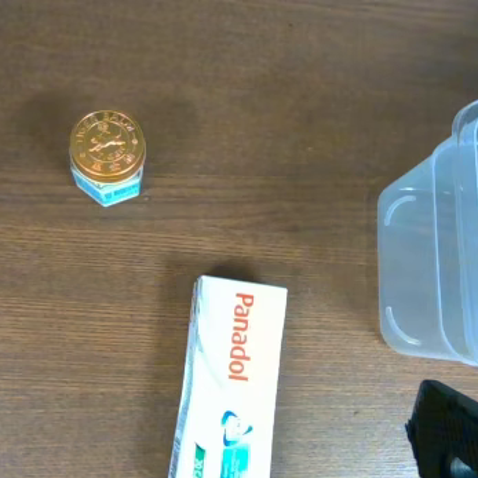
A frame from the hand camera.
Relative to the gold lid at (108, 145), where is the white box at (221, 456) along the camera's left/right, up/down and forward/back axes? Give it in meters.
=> right 0.059, down 0.161, back 0.005
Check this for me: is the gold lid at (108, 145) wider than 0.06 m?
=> No
